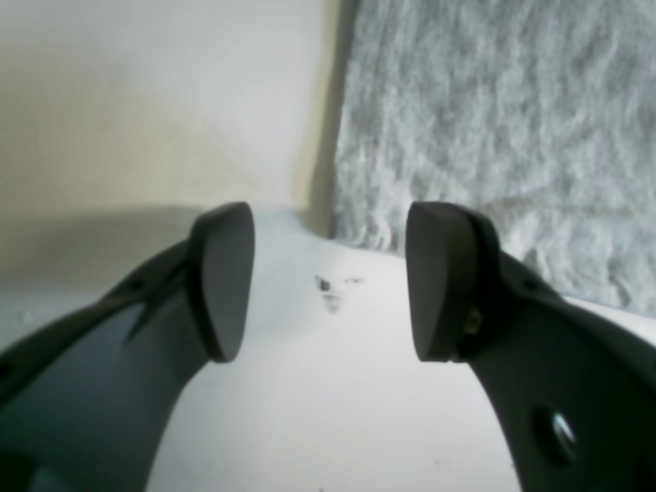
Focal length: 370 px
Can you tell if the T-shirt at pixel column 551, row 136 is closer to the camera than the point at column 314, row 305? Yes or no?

No.

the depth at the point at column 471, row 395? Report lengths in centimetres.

That's 10.9 cm.

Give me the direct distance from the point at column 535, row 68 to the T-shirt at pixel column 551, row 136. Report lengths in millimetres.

approx 23 mm

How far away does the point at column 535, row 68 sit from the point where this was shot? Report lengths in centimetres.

Roughly 12.0 cm.

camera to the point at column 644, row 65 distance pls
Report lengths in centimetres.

13.7 cm.

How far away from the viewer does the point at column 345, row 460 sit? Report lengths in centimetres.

It's 9.6 cm away.

